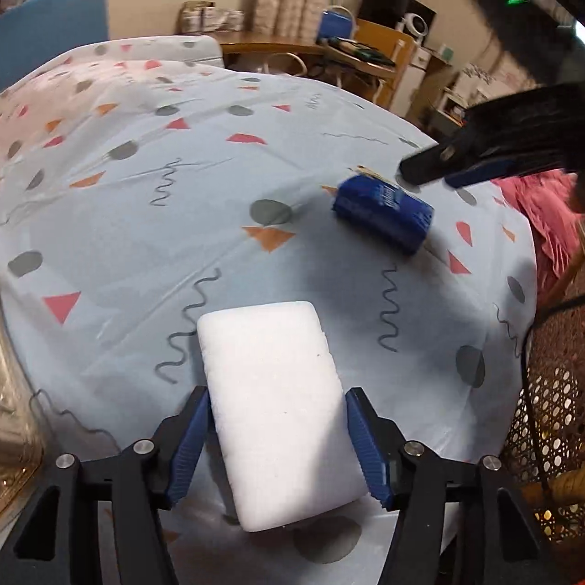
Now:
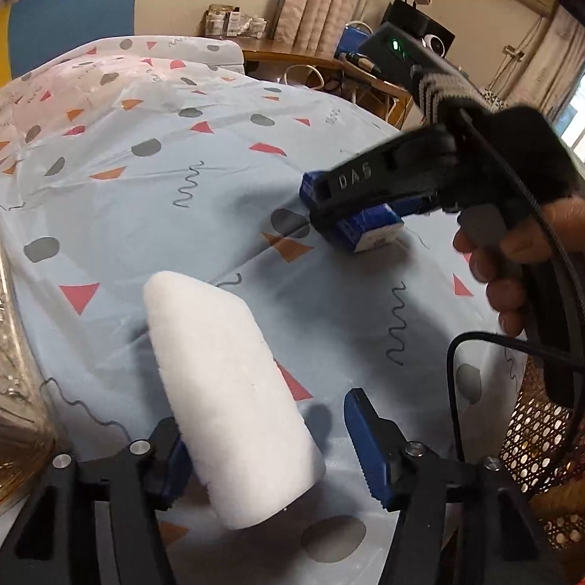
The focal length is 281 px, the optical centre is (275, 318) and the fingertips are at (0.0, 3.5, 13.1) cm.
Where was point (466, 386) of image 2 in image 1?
[467, 369]
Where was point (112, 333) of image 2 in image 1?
[95, 339]
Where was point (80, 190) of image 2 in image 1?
[59, 201]
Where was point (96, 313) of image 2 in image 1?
[79, 321]
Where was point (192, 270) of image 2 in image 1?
[171, 269]
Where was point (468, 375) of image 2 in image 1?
[469, 358]
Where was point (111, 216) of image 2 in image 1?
[90, 224]
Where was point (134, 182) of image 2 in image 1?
[111, 186]
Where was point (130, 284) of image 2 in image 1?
[111, 289]
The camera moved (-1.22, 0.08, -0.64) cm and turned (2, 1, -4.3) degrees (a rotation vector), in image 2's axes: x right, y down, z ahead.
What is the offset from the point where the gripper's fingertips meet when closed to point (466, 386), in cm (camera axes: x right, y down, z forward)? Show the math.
Same point in image 1: (467, 369)
Lens distortion: too large to triangulate
Depth ≈ 16.0 cm
Right of the camera ≈ 13.4 cm
Down from the camera ≈ 4.8 cm
Offset = (right, down, depth) − fingertips = (13.4, 4.8, 16.0) − (0.0, 3.5, 13.1) = (13.4, 1.3, 2.9) cm
Between the fingers? no
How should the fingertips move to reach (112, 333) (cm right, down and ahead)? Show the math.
Same point in image 1: (95, 339)
Lens distortion: too large to triangulate
Depth ≈ 13.2 cm
Right of the camera ≈ -8.7 cm
Down from the camera ≈ 0.8 cm
Offset = (right, down, depth) − fingertips = (-8.7, 0.8, 13.2) − (0.0, 3.5, 13.1) = (-8.7, -2.7, 0.1) cm
Between the fingers? no
